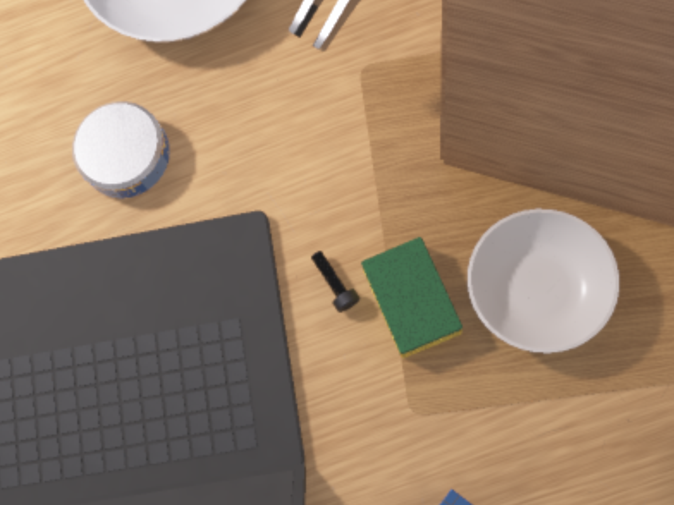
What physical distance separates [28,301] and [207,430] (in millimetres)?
203

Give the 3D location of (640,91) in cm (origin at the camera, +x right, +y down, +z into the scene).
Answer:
(19.2, -10.2, 66.7)

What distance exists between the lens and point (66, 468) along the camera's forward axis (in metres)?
0.872

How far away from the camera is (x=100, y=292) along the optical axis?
35.79 inches

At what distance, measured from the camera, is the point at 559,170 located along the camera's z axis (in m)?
0.847

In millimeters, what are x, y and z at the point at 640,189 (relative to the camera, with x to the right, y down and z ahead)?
(239, -50, 831)

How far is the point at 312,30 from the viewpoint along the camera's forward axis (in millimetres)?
967

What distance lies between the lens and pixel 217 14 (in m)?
0.963

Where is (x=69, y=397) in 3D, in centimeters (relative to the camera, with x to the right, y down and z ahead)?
(-23.3, 12.6, 88.7)

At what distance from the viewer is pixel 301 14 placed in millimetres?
838

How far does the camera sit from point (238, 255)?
2.973ft

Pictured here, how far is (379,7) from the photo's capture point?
966mm

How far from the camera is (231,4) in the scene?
96.2 cm
